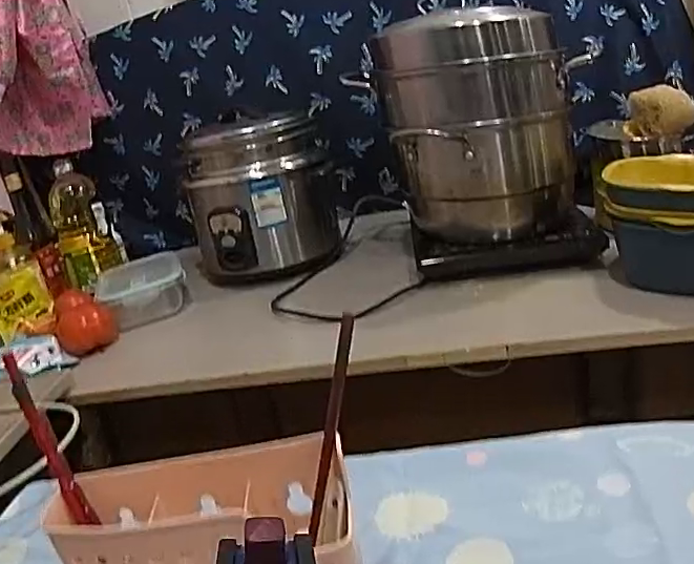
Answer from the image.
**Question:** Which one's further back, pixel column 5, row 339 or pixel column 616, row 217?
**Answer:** Pixel column 5, row 339

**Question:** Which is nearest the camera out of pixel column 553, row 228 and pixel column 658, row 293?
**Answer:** Pixel column 658, row 293

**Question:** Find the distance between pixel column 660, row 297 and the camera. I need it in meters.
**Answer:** ~0.76 meters

